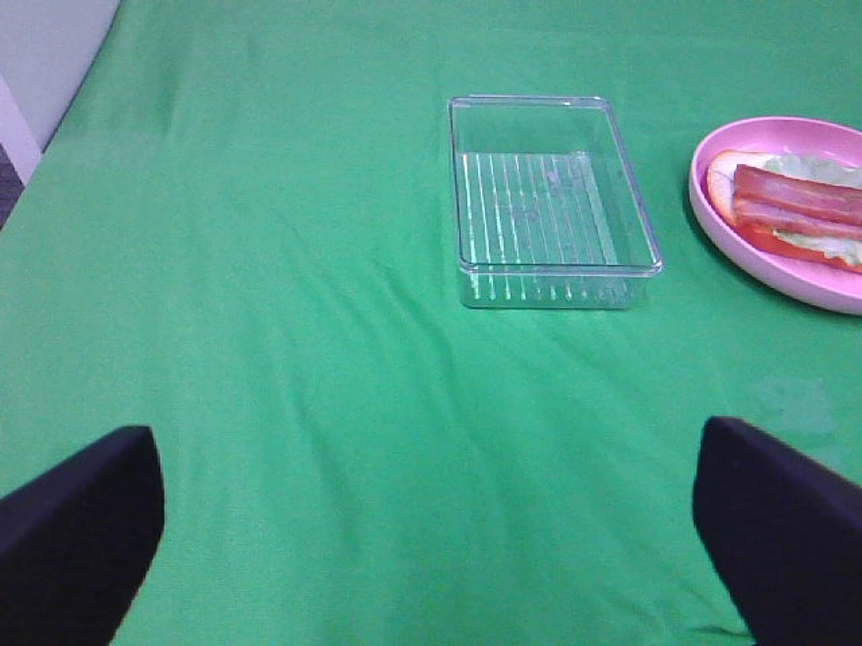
Input: Along the gripper's pointing direction, would the plate near column 822, row 285 lie beyond a 5.5 inches advance?
Output: Yes
Input: To grab the plate near column 822, row 285, do I steer left or right? Use a full sentence.
Output: Measured against the claw, the plate near column 822, row 285 lies right.
